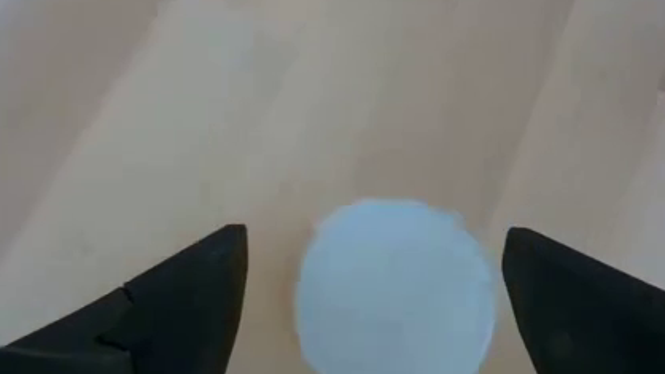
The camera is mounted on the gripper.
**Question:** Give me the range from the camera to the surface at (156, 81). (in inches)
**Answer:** 7.5 in

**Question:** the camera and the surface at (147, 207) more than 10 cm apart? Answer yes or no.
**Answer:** yes

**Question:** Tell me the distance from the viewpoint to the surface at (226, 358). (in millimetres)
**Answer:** 97 mm

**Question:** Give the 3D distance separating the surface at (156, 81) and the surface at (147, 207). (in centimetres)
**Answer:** 4.7 cm

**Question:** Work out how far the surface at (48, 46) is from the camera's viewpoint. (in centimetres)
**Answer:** 18.5 cm

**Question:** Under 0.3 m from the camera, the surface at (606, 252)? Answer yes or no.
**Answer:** yes

